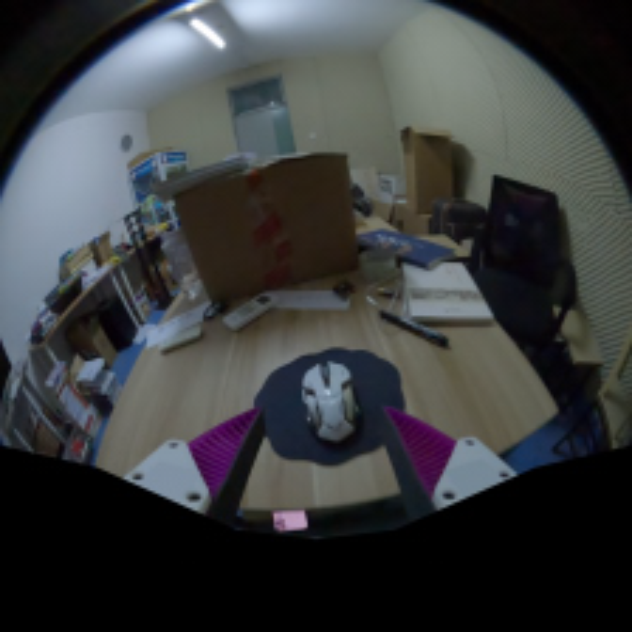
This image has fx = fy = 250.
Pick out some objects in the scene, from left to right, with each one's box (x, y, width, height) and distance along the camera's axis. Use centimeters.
1. white paper: [133, 324, 25, 20]; 198.1 cm
2. white paper: [147, 302, 65, 45]; 58.9 cm
3. cardboard box: [175, 155, 183, 147]; 54.1 cm
4. white remote control: [223, 293, 53, 37]; 54.9 cm
5. black mouse pad: [254, 350, 152, 116]; 35.0 cm
6. white paper: [268, 291, 82, 19]; 58.0 cm
7. white computer mouse: [302, 361, 56, 82]; 30.1 cm
8. blue book: [358, 229, 96, 42]; 62.6 cm
9. white box: [378, 175, 28, 28]; 288.0 cm
10. black pen: [381, 310, 68, 37]; 39.3 cm
11. cardboard box: [392, 203, 40, 31]; 221.2 cm
12. cardboard box: [401, 127, 53, 87]; 159.2 cm

